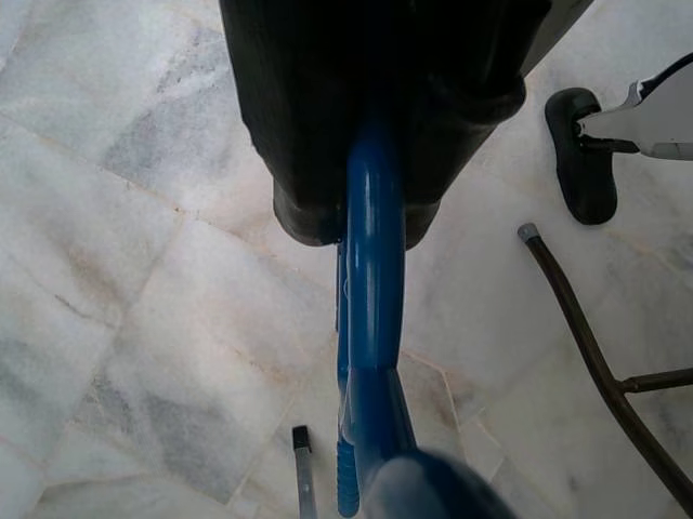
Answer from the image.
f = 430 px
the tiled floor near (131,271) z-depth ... 63 centimetres
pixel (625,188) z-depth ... 62 centimetres
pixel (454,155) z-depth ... 7 centimetres
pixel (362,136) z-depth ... 7 centimetres
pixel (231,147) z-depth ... 62 centimetres
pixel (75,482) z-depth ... 64 centimetres
